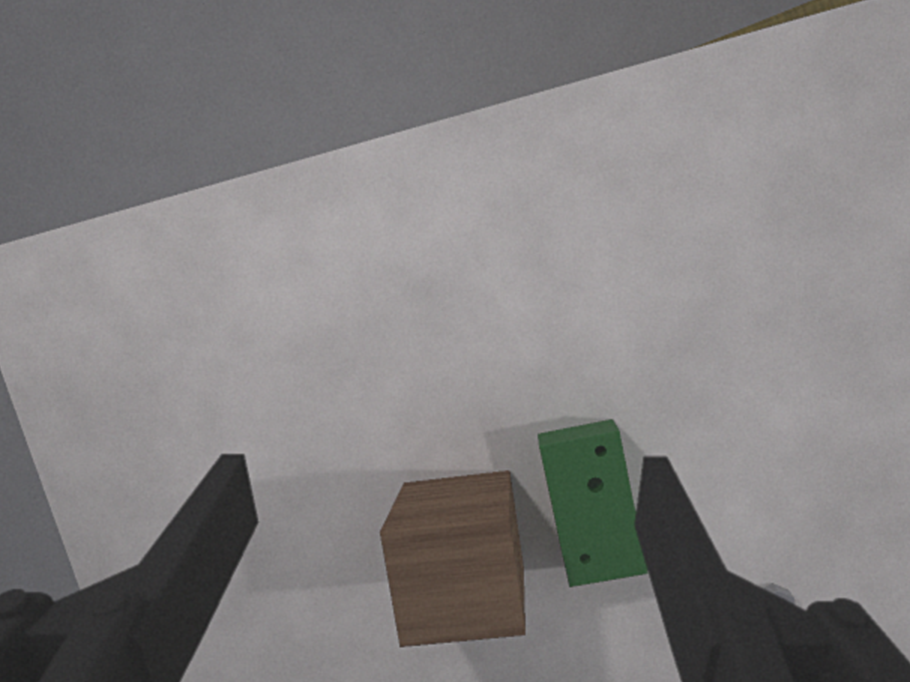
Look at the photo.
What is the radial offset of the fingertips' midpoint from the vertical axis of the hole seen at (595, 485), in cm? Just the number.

8.5

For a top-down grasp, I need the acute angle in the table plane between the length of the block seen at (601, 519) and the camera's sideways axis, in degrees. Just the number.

77

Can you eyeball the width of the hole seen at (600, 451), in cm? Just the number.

0.6

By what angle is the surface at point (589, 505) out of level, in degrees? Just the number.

0

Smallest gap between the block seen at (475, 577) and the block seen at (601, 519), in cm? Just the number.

1.8

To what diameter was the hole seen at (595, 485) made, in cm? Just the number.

0.8

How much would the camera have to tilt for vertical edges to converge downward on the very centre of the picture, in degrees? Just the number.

10

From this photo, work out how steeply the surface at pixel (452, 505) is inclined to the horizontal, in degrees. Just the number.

90

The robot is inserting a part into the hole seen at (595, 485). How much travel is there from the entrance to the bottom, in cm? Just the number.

0.6

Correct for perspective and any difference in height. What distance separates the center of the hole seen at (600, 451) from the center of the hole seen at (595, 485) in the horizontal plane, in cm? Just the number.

1.8

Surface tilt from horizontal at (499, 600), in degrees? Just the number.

0

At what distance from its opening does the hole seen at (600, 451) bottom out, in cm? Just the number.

0.8

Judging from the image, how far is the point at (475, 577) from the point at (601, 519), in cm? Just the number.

7.4

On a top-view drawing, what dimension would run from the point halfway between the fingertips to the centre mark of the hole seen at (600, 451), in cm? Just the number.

7.4

